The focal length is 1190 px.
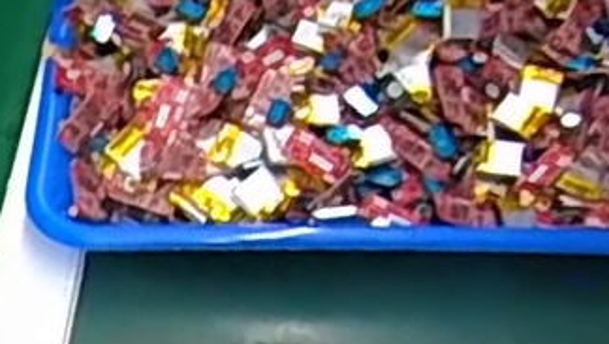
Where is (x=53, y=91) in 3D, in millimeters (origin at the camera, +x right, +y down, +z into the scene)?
(-114, -37, 534)

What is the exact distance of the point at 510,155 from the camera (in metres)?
0.54

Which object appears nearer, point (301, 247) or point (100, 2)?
point (301, 247)

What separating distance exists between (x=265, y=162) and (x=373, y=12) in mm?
102

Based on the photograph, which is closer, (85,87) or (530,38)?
(85,87)

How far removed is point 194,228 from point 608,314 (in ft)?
0.58

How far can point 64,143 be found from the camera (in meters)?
0.52

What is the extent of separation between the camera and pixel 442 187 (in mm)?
532

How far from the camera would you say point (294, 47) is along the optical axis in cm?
55.3

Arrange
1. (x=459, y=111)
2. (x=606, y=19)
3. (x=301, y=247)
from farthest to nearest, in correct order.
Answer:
1. (x=606, y=19)
2. (x=459, y=111)
3. (x=301, y=247)

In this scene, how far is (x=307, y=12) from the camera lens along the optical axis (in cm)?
59.9

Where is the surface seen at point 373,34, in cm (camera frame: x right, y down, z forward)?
(3.2, -6.4, 55.4)

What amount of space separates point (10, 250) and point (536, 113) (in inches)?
9.83

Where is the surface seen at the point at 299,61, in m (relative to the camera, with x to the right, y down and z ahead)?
(-0.002, -0.051, 0.550)

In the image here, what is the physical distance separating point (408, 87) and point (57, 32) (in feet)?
0.56

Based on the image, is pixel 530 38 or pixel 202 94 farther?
pixel 530 38

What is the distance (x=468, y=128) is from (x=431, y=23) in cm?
5.5

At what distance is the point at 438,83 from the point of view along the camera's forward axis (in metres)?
0.55

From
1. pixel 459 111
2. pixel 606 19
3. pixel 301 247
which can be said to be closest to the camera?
pixel 301 247

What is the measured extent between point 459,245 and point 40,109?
197mm

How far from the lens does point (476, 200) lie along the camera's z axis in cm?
53.0

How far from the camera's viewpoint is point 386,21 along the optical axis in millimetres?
563

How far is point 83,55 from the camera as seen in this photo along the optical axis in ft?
1.80
